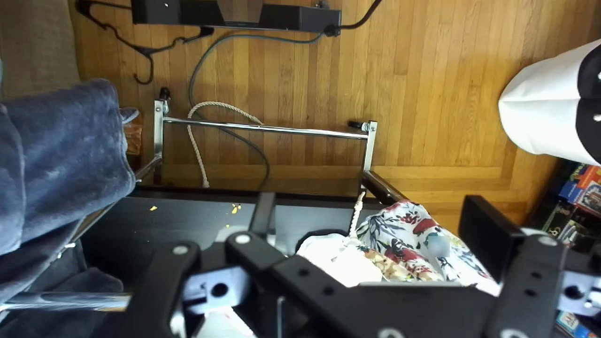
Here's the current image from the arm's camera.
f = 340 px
Input: depth of the surface at column 71, row 55
Report lengths in cm. Format: JSON
Output: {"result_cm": 104.4}
Input: How far into the scene is the surface at column 265, row 295, counting from the camera (cm)? Format: JSON
Output: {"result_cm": 9.7}
Input: Which of the surface at column 64, row 73 and the surface at column 480, row 78 is at the greater distance from the camera? Format: JSON
Output: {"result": "surface at column 480, row 78"}
Input: From where this photo was taken, how far away is the surface at column 582, row 153 (cm)? Format: JSON
Output: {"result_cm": 109.0}
